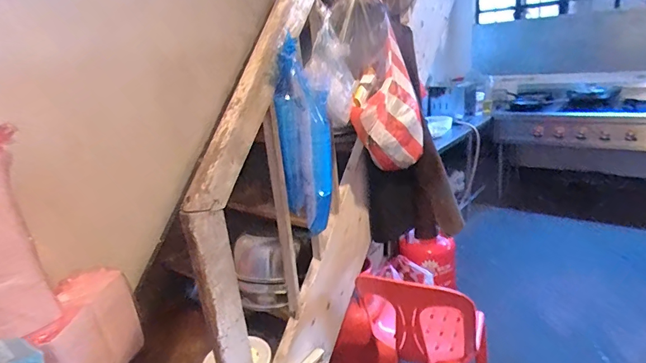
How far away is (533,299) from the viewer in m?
2.25

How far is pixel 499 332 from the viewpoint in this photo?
2.17 metres

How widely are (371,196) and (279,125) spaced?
51.2cm

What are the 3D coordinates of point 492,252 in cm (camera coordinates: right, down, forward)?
(111.3, 46.9, 264.4)

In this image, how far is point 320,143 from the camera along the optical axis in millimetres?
1012

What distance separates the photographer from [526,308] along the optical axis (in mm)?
2224

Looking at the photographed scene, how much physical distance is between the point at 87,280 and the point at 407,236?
1320mm

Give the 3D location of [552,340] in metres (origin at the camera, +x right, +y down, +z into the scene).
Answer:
(1.114, 0.772, 1.949)

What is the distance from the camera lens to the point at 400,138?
1.23 m

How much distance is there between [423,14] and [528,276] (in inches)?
66.50

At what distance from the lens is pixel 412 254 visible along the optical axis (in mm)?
1940

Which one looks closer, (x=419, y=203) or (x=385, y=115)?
(x=385, y=115)

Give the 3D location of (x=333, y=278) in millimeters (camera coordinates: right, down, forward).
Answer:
(35, 309, 1281)

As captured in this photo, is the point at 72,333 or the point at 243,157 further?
the point at 72,333

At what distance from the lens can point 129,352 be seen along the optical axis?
50.25 inches

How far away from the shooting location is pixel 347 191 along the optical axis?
131.4cm

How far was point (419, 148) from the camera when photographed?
1.28 m

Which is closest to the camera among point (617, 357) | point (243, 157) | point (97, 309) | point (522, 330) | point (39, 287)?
point (243, 157)

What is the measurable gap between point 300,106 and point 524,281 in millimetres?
2016

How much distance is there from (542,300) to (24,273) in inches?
92.59

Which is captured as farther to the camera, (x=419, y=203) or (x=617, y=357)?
(x=617, y=357)

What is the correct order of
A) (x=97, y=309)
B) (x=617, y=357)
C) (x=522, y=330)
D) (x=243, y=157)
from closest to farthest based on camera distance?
(x=243, y=157) < (x=97, y=309) < (x=617, y=357) < (x=522, y=330)

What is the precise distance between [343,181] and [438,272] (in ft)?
2.95
